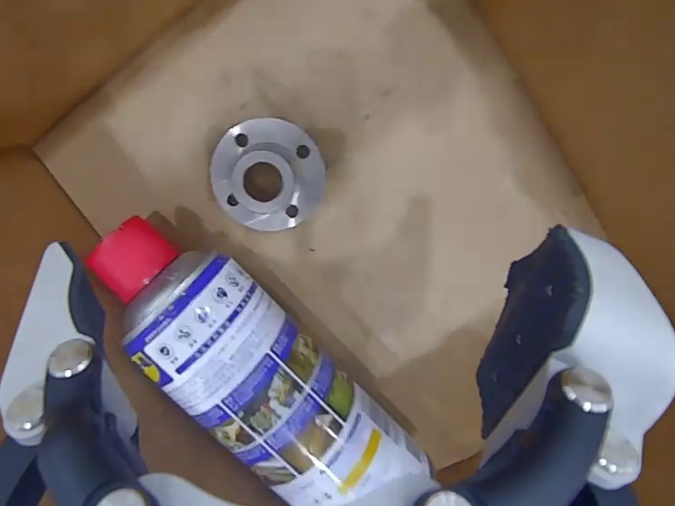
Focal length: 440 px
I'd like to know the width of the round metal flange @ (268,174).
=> roughly 0.056m
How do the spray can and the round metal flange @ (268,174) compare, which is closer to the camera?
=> the spray can
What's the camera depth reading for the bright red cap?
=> roughly 0.190m
